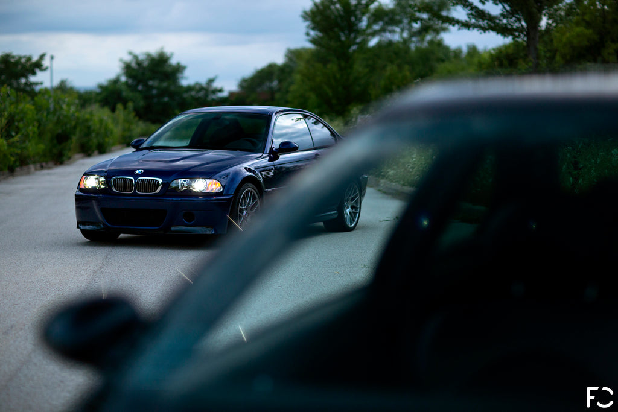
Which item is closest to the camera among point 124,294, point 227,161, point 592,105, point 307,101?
point 592,105

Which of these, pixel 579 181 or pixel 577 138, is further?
pixel 579 181

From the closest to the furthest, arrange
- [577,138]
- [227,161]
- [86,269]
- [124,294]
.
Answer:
1. [577,138]
2. [124,294]
3. [86,269]
4. [227,161]

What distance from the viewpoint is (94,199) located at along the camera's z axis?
8.05m

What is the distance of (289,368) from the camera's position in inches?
55.7

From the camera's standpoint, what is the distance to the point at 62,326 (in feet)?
6.14

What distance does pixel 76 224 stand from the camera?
1040 centimetres

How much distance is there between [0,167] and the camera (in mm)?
20359

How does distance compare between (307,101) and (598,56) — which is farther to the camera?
(307,101)

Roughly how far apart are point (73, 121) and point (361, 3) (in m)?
21.5

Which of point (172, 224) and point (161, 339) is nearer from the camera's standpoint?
point (161, 339)

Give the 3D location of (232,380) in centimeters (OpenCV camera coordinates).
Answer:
(-14, 33, 135)

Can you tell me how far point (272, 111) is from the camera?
368 inches

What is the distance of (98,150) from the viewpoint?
128ft

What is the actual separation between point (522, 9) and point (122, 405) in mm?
25128

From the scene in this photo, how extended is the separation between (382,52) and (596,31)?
60013 mm

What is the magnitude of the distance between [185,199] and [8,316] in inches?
110

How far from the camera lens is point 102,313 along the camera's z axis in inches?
74.3

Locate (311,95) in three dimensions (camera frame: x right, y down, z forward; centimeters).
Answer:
(19, -771, 5028)

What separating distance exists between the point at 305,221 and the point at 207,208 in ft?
20.8

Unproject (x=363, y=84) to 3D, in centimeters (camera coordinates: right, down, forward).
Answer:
(347, -770, 4597)

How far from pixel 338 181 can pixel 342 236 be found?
24.3 ft

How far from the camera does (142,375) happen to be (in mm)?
1416
